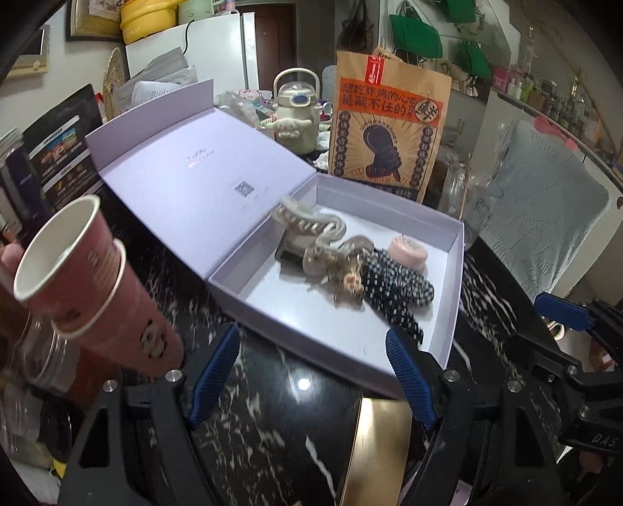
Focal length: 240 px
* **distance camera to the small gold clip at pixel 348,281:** 24.1 centimeters
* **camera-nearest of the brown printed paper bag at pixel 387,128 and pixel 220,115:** the brown printed paper bag at pixel 387,128
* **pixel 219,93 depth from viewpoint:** 70.5 centimeters
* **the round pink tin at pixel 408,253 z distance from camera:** 25.8 centimeters
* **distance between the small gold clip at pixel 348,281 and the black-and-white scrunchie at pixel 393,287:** 5.1 centimeters
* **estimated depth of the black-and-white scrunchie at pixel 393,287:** 24.4 centimeters
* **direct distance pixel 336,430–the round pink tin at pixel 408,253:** 20.1 centimeters
